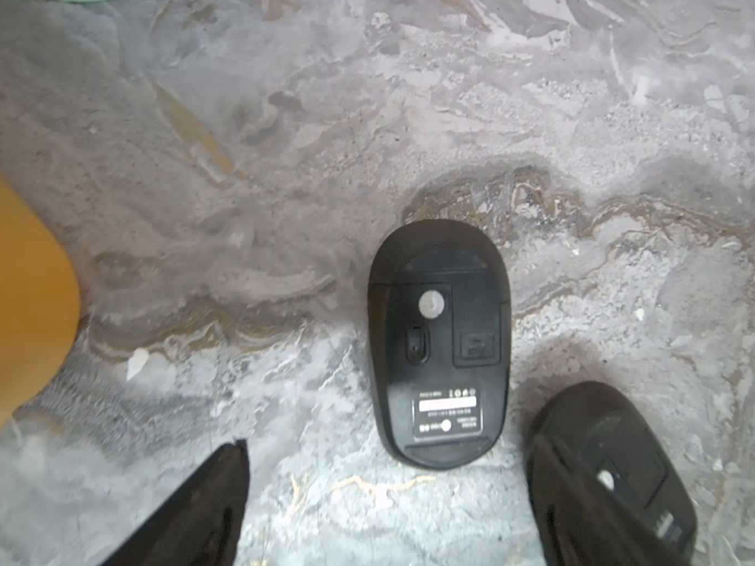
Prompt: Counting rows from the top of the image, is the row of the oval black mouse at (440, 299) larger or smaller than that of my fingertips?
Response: Smaller.

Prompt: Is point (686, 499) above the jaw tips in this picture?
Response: No.

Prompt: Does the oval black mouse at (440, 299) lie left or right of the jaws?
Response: Right.

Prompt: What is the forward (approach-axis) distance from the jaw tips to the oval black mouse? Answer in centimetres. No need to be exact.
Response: 5cm.

